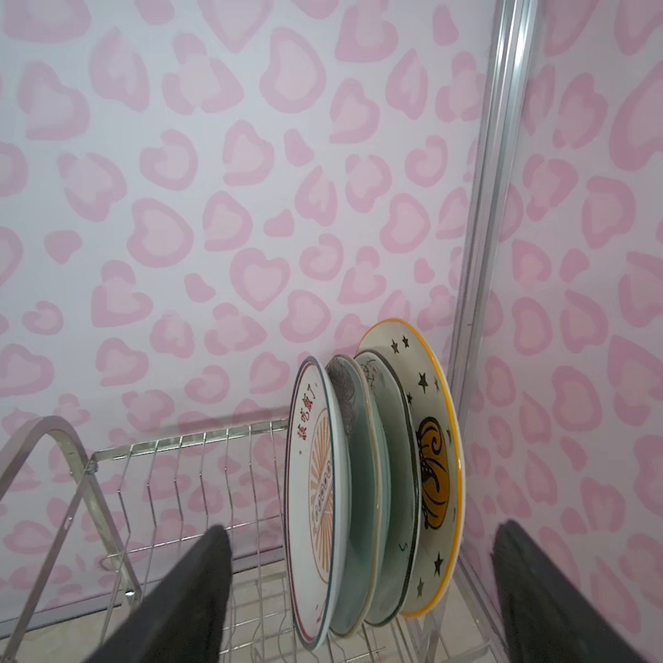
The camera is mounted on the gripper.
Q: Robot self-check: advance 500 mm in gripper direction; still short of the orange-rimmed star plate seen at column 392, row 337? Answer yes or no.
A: No
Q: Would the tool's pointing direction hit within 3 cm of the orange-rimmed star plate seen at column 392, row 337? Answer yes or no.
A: No
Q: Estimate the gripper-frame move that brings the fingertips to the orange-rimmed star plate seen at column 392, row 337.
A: Right 35 mm; down 64 mm; forward 232 mm
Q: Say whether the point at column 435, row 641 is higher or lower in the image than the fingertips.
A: Lower
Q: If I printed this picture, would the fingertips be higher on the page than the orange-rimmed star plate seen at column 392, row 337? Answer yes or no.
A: No
